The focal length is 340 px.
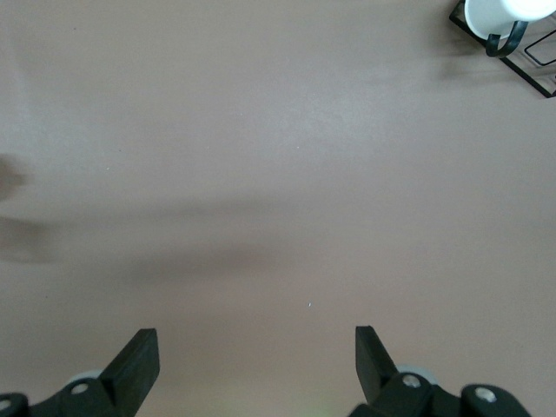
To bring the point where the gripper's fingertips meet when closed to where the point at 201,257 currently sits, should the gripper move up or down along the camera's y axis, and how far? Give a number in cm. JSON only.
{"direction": "down", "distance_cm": 2.9}

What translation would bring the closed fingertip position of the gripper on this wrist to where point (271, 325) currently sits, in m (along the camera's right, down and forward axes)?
(-0.006, 0.162, 0.482)

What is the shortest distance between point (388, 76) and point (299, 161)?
20.7 cm

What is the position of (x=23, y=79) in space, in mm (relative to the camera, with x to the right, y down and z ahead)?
(-436, -222, 566)

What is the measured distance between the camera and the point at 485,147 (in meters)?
0.58

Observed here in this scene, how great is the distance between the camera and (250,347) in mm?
654

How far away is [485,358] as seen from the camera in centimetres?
65.4

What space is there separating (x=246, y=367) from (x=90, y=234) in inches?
15.36

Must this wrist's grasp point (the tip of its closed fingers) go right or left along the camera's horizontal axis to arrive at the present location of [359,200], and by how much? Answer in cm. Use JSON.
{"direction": "right", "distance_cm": 15.2}

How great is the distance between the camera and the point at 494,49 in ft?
1.63

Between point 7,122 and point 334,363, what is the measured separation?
2.434ft

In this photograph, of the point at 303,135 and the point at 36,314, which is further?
the point at 36,314

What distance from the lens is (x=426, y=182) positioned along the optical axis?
0.60m

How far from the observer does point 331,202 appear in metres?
0.60

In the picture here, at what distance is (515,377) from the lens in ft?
2.17

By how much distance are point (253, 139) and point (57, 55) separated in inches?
14.01

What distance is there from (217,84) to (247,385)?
1.882ft

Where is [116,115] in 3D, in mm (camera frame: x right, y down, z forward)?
(-283, -164, 578)

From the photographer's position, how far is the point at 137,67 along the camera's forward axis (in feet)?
1.85

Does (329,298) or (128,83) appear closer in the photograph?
(128,83)

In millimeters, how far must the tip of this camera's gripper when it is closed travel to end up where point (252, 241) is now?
455

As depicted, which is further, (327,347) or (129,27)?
(327,347)

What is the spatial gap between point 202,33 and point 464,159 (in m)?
0.50

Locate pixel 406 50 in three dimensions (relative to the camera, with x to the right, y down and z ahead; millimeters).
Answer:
(210, -266, 557)

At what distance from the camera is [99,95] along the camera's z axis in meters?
0.57
